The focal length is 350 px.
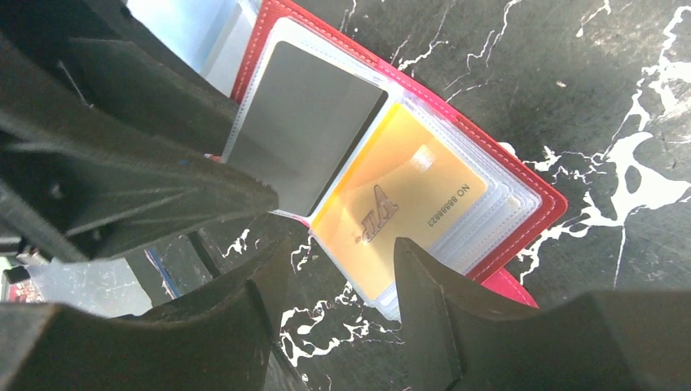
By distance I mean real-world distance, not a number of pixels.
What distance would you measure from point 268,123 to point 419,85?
0.227ft

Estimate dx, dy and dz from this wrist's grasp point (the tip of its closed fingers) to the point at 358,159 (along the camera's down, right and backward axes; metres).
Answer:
(-0.038, 0.008, -0.023)

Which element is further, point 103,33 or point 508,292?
point 508,292

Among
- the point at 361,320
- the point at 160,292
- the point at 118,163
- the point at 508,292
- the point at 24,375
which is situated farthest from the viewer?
the point at 160,292

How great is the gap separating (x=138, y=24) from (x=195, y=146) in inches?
2.16

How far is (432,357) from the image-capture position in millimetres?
82

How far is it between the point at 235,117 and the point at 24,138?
3.01 inches

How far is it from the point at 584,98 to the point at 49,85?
173 mm

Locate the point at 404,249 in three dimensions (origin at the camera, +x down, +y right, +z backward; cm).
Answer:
(1.7, 2.0, -12.2)

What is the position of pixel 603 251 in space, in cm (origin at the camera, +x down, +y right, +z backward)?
(2.0, 10.1, -13.7)

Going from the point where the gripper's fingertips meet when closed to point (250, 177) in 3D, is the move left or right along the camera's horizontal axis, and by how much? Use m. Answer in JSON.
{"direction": "left", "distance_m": 0.039}

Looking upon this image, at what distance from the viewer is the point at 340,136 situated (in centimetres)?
16.9

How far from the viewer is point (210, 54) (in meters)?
0.207

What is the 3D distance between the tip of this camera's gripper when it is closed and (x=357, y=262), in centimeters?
3.7

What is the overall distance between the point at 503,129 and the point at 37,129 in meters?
0.156

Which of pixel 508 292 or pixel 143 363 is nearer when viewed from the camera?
pixel 143 363

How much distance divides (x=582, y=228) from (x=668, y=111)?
0.049 meters

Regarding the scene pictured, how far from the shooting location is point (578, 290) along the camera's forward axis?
0.477 ft

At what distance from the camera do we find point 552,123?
13.6 cm

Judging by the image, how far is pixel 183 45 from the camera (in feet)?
0.704

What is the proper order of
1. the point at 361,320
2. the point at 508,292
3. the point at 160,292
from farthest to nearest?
the point at 160,292, the point at 361,320, the point at 508,292

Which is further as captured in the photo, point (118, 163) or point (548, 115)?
point (548, 115)

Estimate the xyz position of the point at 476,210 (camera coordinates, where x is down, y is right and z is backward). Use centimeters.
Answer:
(0.5, 5.3, -14.3)

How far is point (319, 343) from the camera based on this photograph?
242 mm

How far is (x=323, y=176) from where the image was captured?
0.600 feet

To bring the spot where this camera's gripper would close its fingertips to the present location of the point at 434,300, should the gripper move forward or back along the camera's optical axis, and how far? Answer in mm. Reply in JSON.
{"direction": "back", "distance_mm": 69}

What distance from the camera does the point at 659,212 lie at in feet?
0.410
